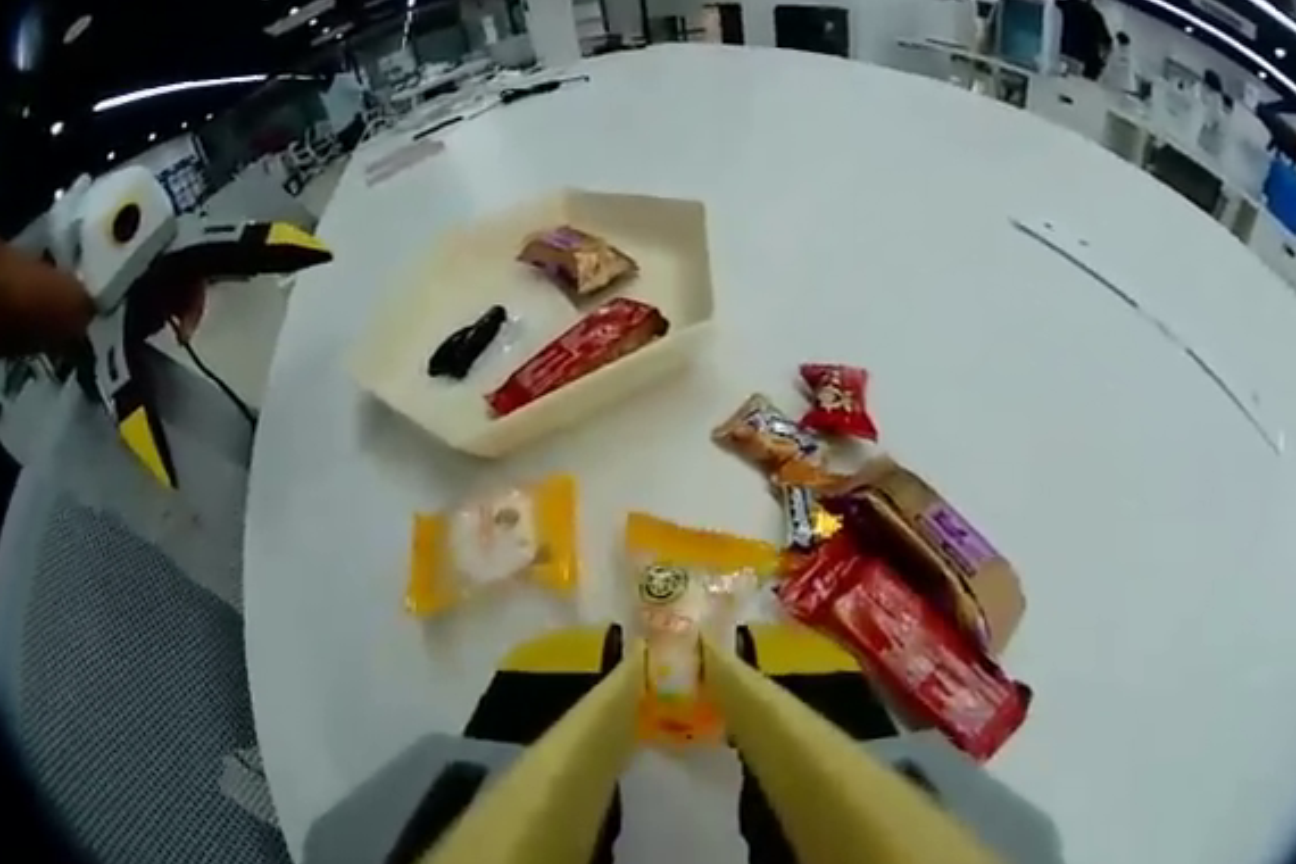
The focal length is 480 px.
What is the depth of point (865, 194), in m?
0.33
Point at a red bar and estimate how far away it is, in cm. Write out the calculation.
Position in the image: (576, 355)
Endpoints: (498, 387), (655, 309)
Size in pixels = √((655 − 498)² + (387 − 309)²) = 175 px
Actual size ≈ 8.2 cm
Depth = focal length × actual size ÷ size in pixels = 480 × 8.2 ÷ 175 = 22.5 cm
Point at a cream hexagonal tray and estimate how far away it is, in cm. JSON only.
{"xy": [676, 230], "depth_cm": 27.6}
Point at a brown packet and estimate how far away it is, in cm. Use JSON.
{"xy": [576, 262], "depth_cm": 25.6}
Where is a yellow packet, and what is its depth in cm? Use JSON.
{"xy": [492, 542], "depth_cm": 15.3}
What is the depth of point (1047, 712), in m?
0.10
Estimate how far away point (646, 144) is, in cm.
45.8
